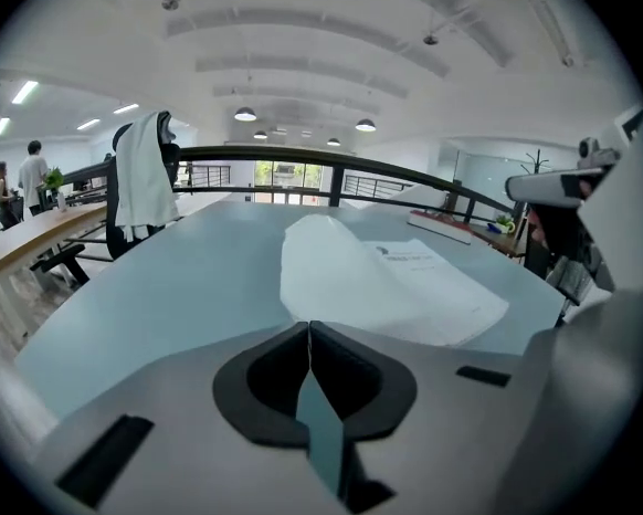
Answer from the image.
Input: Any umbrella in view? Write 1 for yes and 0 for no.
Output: 0
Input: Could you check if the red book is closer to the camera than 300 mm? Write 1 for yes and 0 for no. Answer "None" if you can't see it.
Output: 0
